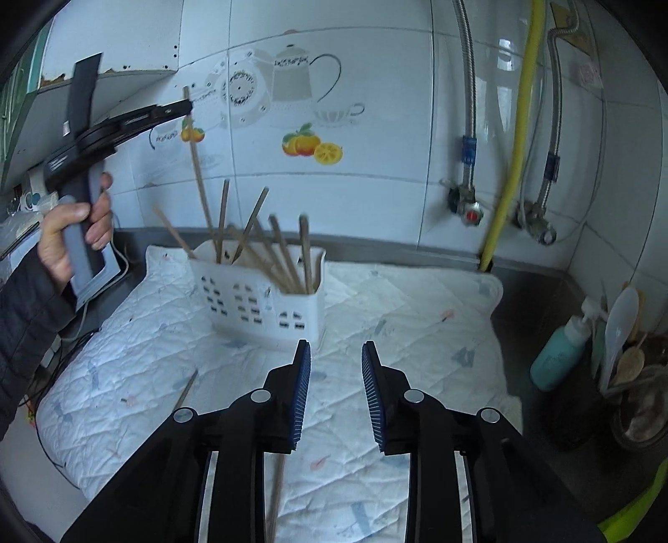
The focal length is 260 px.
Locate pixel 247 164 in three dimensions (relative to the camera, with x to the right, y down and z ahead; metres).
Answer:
(-0.151, -0.211, 0.400)

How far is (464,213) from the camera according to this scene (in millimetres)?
298

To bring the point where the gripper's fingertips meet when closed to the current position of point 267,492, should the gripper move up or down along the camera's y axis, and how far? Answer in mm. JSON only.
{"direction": "down", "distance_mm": 187}

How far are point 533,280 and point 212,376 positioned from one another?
0.557 m

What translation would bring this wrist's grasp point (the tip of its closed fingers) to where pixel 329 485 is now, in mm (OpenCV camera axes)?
(-6, 179, 85)

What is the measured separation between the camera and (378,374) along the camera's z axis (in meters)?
0.093

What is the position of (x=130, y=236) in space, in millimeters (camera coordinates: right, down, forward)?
(-580, -136, 556)

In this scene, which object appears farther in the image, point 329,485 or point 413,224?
point 413,224

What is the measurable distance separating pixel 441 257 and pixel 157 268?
638 millimetres

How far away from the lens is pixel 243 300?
1.104ft

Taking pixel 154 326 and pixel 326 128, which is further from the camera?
pixel 154 326

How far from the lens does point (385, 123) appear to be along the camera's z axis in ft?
1.043

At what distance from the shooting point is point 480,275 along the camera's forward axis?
1.234 ft

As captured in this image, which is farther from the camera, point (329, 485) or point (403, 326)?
point (403, 326)

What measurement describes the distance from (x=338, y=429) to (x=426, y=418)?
0.814 ft

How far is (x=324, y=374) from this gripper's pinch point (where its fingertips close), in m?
0.231

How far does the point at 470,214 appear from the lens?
0.972 ft

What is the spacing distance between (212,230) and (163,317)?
0.665 ft

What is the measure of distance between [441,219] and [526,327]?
0.284 meters

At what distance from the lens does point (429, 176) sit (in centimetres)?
34.7

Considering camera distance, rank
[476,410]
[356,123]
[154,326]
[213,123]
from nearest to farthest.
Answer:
1. [476,410]
2. [356,123]
3. [213,123]
4. [154,326]

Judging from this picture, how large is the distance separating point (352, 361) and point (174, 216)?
0.497 m

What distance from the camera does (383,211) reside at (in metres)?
0.400

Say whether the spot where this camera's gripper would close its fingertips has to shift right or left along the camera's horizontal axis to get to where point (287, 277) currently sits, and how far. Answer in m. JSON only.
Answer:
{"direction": "left", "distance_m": 0.056}

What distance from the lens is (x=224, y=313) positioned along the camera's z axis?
36.7 centimetres

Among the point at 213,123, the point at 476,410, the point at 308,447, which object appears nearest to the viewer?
the point at 308,447

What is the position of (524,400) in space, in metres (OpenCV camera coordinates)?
(0.292, 0.177, 0.283)
